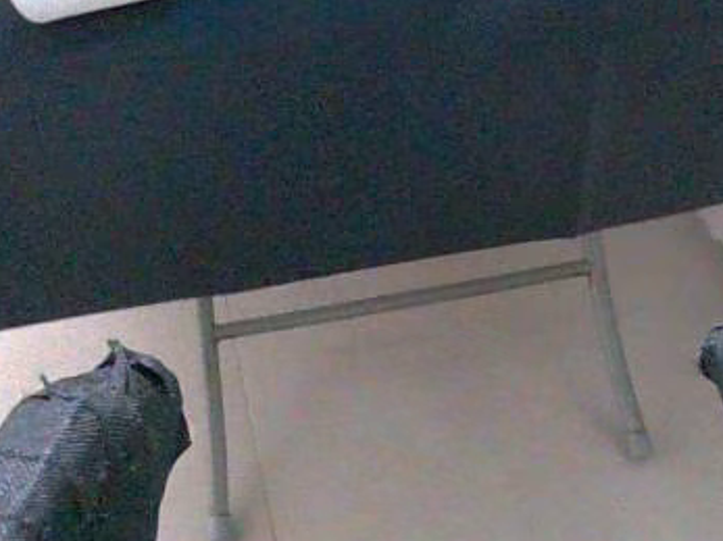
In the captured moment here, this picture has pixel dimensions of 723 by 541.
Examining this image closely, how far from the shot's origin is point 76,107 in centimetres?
22.2

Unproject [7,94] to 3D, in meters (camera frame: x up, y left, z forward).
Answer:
(0.045, 0.090, 0.217)

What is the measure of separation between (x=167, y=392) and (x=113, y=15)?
5.37 inches

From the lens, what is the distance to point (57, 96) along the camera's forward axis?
219 mm

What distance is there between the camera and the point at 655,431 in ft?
2.886

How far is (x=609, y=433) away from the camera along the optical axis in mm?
885

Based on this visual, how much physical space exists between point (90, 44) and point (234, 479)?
73.8 cm

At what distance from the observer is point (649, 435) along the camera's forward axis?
0.875m

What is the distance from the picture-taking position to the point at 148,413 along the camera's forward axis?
0.088 metres

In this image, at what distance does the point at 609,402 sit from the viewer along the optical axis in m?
0.908

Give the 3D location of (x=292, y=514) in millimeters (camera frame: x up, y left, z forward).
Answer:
(-253, 71, 860)

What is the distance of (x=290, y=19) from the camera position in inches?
8.38

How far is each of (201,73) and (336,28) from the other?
37 mm

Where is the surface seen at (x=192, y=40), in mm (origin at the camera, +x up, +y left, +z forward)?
(57, 42, 213)

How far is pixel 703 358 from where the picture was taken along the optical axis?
10.6cm

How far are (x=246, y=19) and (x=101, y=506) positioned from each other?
0.524 ft
